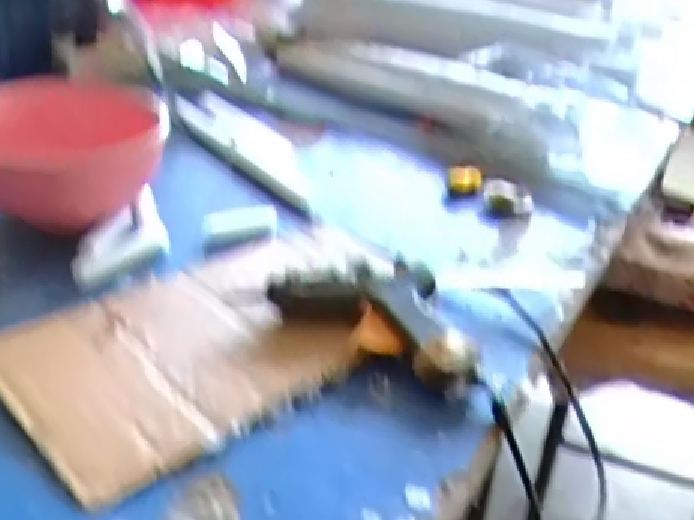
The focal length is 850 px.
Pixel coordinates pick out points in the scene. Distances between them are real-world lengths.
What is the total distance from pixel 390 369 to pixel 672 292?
0.566 metres

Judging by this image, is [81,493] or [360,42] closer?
[81,493]

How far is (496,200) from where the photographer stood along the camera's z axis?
28.84 inches

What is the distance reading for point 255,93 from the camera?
0.922 metres

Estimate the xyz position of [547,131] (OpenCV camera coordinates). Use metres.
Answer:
(0.195, -0.125, 0.820)

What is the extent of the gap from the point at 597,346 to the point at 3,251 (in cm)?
62.6

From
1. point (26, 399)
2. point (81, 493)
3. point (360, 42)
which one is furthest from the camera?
point (360, 42)

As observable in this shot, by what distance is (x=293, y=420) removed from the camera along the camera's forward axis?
47.0cm

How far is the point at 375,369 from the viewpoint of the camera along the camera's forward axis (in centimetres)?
50.5

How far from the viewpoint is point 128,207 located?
63.6 centimetres

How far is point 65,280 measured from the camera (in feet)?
1.868

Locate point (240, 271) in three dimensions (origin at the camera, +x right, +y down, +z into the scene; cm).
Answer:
(-7.3, 0.8, 58.7)

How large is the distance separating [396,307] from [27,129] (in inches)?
11.82

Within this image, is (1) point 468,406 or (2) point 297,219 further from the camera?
(2) point 297,219

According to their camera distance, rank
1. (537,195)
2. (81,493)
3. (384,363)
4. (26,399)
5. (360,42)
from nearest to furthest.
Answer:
1. (81,493)
2. (26,399)
3. (384,363)
4. (537,195)
5. (360,42)

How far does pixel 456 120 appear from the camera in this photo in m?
0.845

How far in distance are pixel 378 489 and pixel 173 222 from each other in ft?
1.006

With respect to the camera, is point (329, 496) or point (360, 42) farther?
point (360, 42)

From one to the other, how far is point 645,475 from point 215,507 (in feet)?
3.432

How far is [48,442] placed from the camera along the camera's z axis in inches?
17.24

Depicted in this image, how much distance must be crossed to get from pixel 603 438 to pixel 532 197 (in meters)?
0.782

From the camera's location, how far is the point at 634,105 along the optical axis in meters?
0.884

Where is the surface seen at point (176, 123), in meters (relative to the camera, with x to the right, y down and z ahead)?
(-0.161, -0.128, 0.798)
